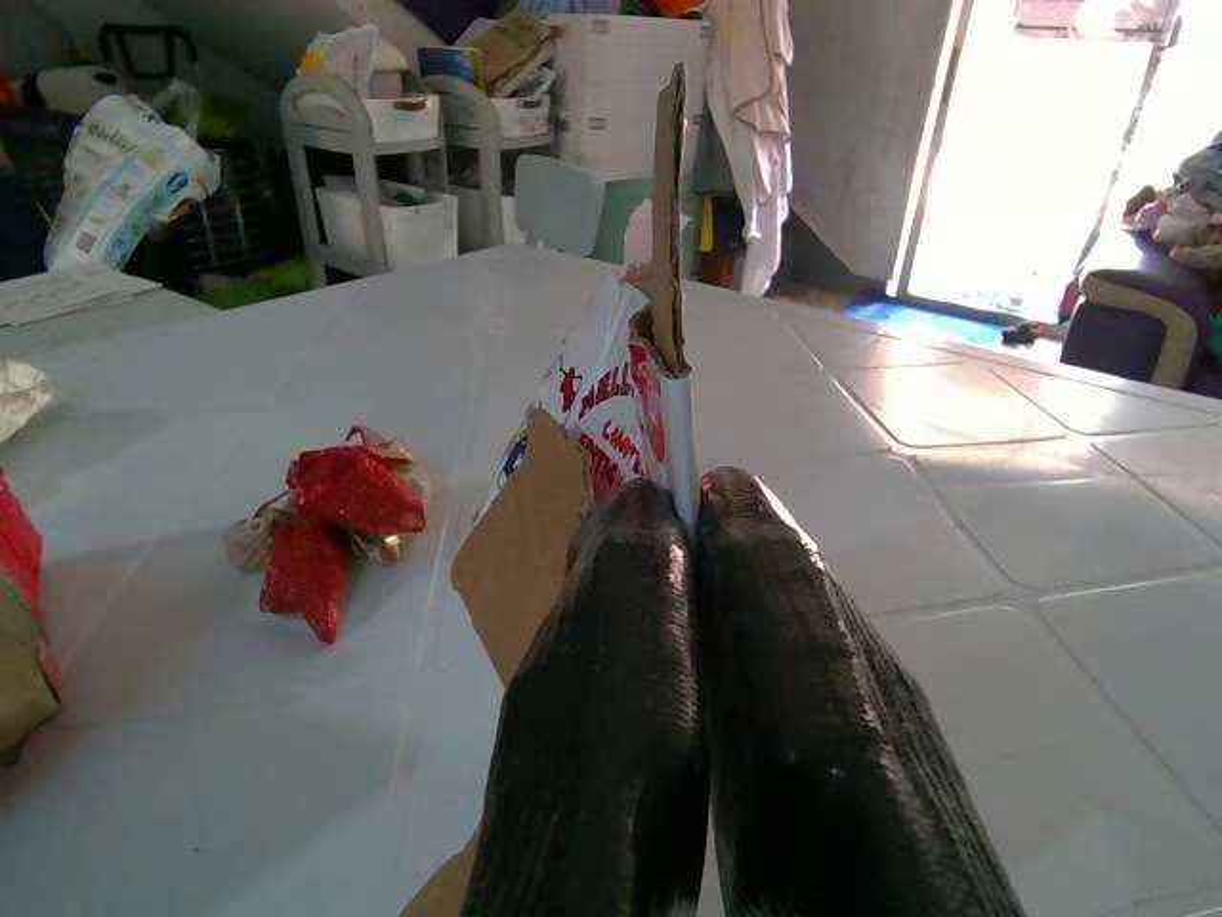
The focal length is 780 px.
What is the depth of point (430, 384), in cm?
45.9
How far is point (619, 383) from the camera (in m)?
0.131
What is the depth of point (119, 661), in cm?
24.7
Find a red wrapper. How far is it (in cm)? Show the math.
Location: (308, 564)
Edge pixels: (299, 614), (318, 516)
Apparent size = sqrt((318 - 299)**2 + (614 - 516)**2) = 100 px
True size ~ 3.4 cm
Distance = focal length * true size / apparent size = 780 * 3.4 / 100 = 26.5 cm
